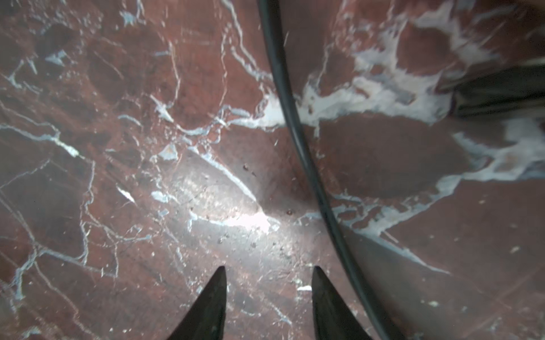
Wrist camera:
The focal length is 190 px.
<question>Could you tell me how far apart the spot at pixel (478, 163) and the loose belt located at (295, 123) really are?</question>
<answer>9.5cm</answer>
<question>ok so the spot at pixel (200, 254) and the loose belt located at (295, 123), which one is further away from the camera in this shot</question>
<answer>the spot at pixel (200, 254)</answer>
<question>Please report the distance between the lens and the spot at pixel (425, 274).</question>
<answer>11.6cm</answer>
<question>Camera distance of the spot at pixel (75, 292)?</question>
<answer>17.6cm</answer>
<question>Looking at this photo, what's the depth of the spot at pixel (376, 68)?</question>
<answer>9.6cm</answer>
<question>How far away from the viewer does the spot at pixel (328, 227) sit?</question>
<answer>11.9cm</answer>
